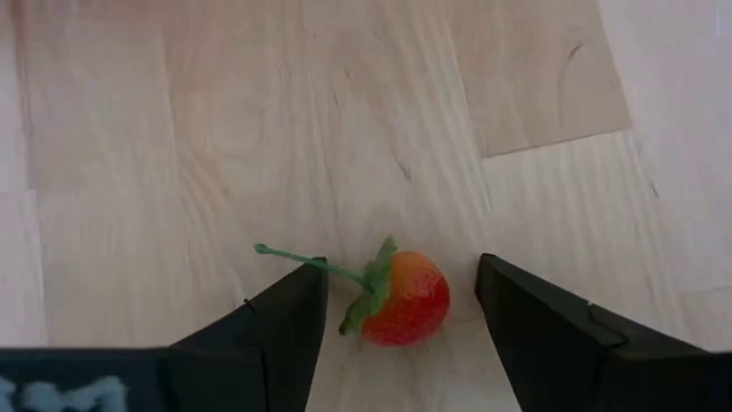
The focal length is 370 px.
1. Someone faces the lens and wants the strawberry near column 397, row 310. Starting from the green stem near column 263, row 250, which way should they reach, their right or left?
Left.
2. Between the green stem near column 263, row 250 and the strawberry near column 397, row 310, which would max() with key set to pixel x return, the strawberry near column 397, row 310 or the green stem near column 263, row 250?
The strawberry.
